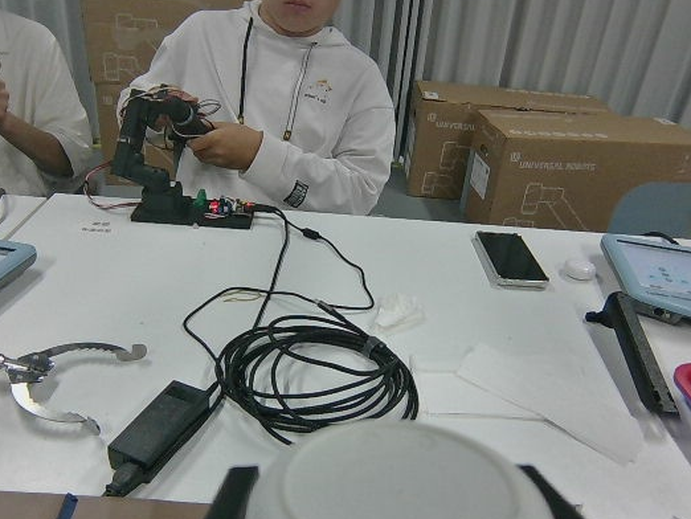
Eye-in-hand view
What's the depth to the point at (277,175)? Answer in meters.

It's 1.206 m away.

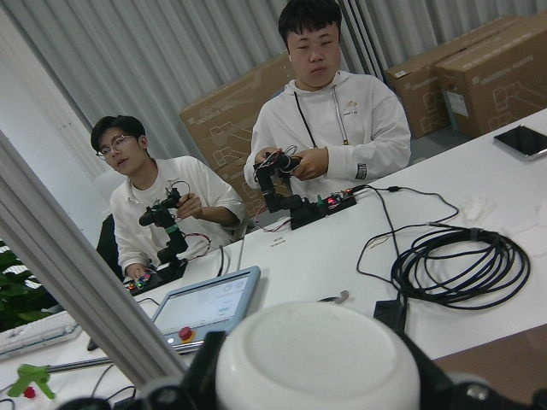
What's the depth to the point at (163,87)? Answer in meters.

It's 3.176 m away.

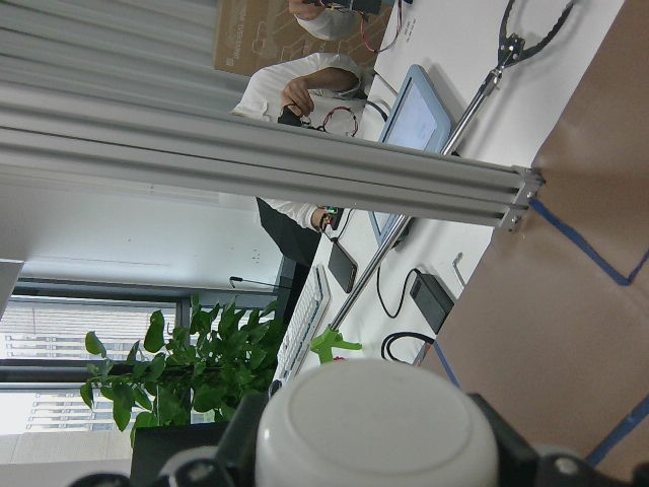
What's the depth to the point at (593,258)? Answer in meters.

It's 0.427 m away.

